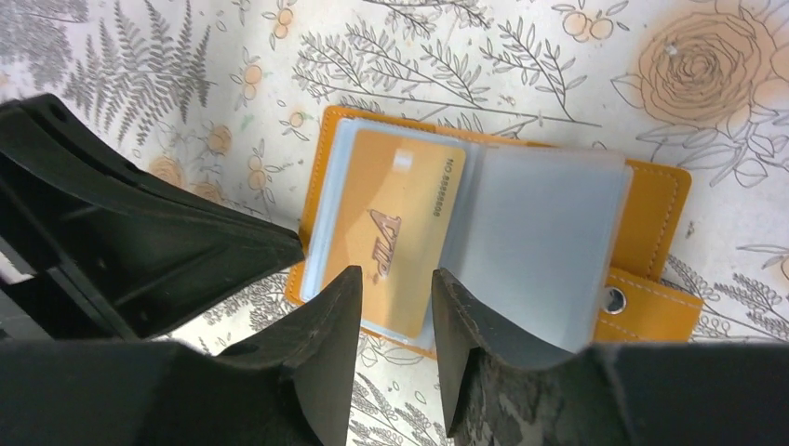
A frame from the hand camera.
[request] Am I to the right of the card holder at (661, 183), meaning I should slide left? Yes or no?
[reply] no
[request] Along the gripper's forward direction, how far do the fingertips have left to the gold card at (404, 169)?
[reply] about 5.0 cm
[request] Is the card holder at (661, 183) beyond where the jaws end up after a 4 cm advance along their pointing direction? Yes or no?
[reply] no
